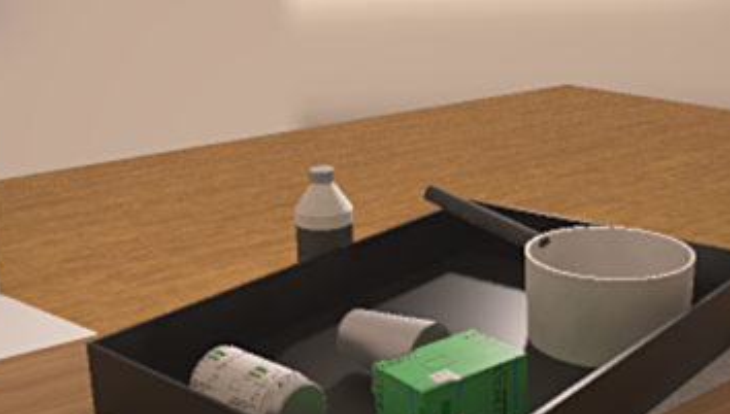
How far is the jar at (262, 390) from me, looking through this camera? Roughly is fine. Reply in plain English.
The jar at (262, 390) sits 33 inches from the camera.
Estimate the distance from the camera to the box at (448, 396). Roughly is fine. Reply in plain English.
Measured from the camera, the box at (448, 396) is 33 inches away.
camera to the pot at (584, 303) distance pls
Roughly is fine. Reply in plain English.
The z-distance from the camera to the pot at (584, 303) is 39 inches.
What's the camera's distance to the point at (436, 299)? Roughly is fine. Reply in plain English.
From the lens, the point at (436, 299) is about 47 inches away.
